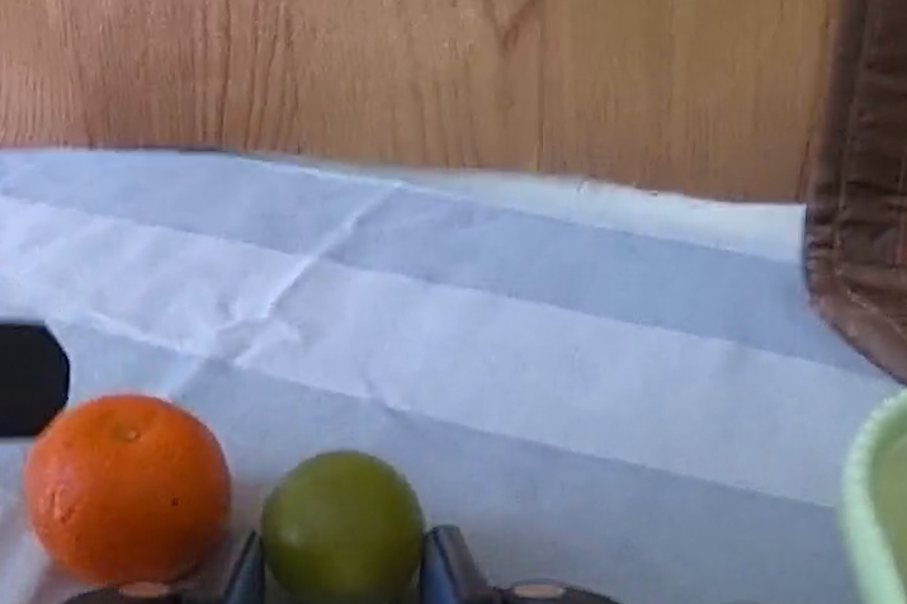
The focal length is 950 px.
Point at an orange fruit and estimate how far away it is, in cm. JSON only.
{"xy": [130, 482], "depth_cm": 16.8}
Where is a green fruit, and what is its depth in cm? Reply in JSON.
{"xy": [341, 528], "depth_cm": 13.7}
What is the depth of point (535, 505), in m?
0.191
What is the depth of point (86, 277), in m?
0.284
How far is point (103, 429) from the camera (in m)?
0.173
